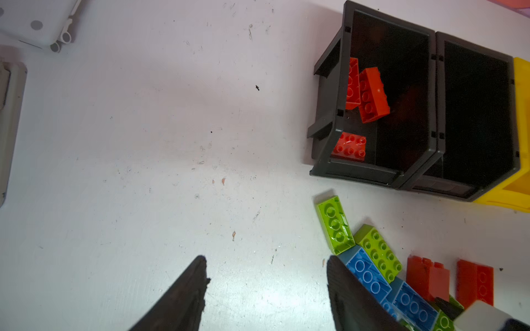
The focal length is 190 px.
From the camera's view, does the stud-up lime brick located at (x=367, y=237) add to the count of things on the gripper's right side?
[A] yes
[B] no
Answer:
[A]
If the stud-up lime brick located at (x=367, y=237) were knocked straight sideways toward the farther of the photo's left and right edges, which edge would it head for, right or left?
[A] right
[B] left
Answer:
[B]
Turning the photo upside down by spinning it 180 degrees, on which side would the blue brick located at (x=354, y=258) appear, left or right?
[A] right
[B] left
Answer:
[B]
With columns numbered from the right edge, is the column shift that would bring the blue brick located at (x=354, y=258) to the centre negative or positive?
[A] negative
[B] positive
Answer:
[B]
